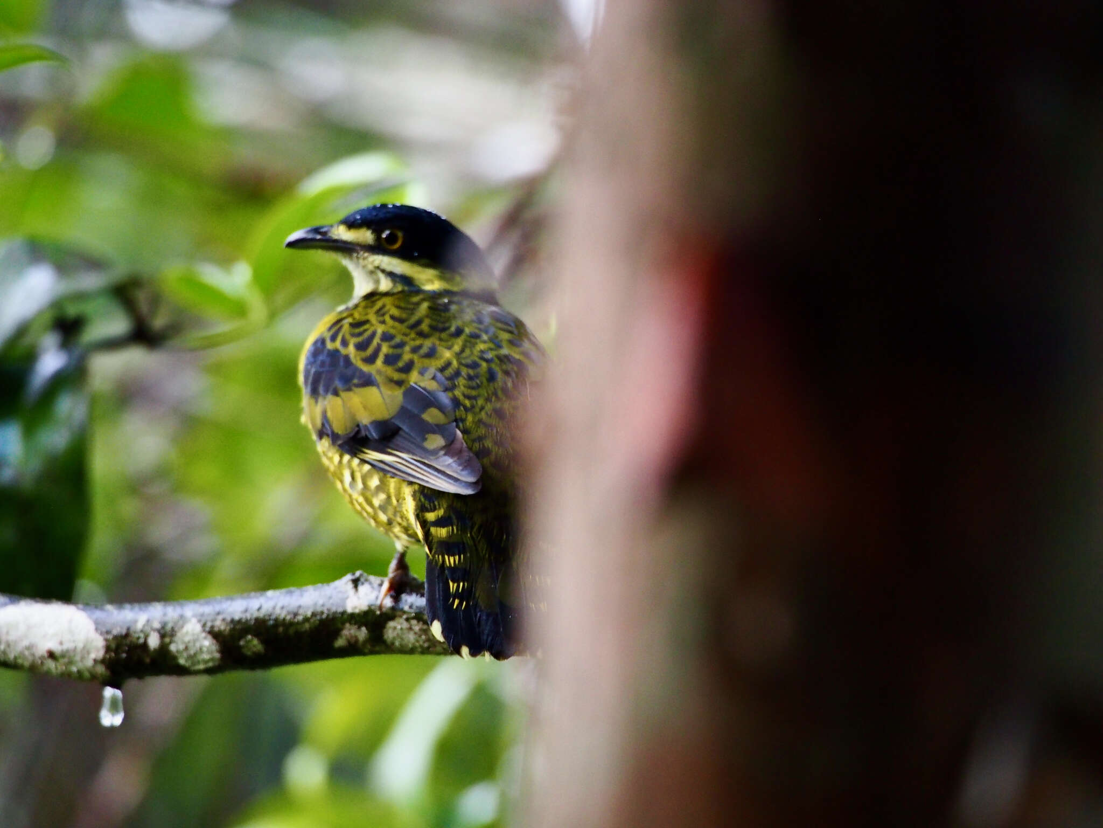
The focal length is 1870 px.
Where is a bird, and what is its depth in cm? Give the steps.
Position in the image: (426, 413)
Endpoints: (379, 204), (486, 655)
Span in pixels = √((486 − 379)² + (655 − 204)²) = 464 px
Actual span ≈ 15.0 cm
Distance from the camera = focal length × actual span / span in pixels = 1870 × 15.0 / 464 = 60.5 cm
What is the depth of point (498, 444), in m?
0.58
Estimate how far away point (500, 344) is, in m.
0.63
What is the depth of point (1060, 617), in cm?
33.1
